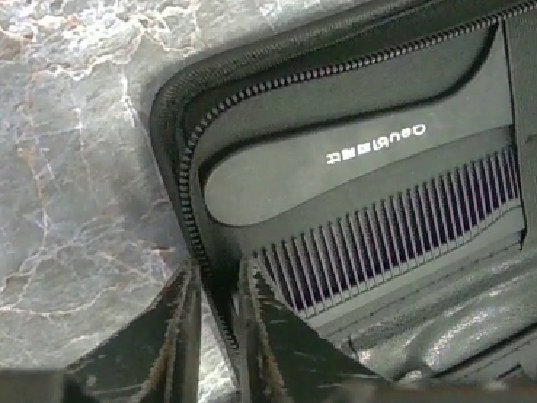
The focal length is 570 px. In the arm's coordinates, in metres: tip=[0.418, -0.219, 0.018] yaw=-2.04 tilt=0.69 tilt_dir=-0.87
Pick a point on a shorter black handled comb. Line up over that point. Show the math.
Shorter black handled comb: at (335, 165)
Where the gripper would land: (217, 269)
Offset right in the picture ≈ 0.032 m
Offset up in the picture ≈ 0.027 m
Picture right, in the arm's axes = (cos(yaw), sin(yaw)) = (cos(-2.04), sin(-2.04)) = (-0.452, -0.892)
Picture up, in the arm's axes = (-sin(yaw), cos(yaw)) = (0.892, -0.452)
Move = offset right · picture right + offset up · picture up = 0.032 · (-0.452, -0.892) + 0.027 · (0.892, -0.452) = (0.010, -0.041) m
New position = tip + move = (0.418, -0.219) + (0.010, -0.041) = (0.428, -0.260) m
Length of the move = √(0.010² + (-0.041)²) = 0.042 m
Already lined up (within 0.02 m)? 0.042 ≥ 0.02, so no
